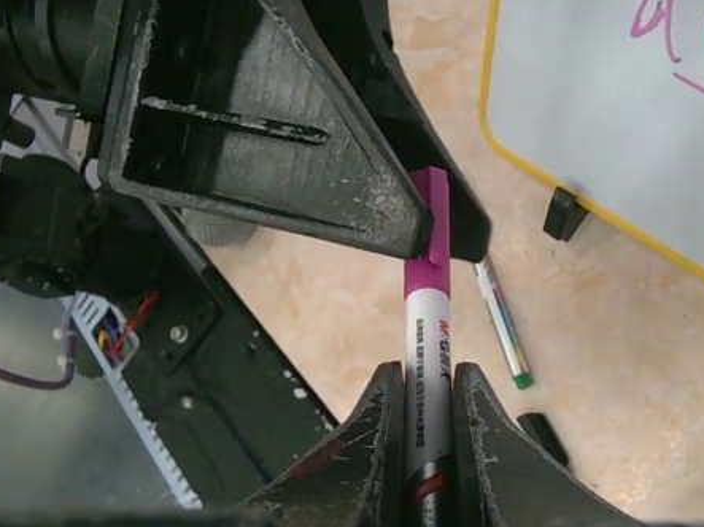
If I'm looking through this camera, how far away is the point at (363, 172)? A rough figure will do. Approx. 165mm.
what depth is the point at (599, 72) at
A rough figure will do. Approx. 340mm.
depth from camera for the point at (72, 37)
A rough figure will do. Approx. 217mm.
The point at (499, 300) vs the point at (235, 150), which is nearer the lens? The point at (235, 150).
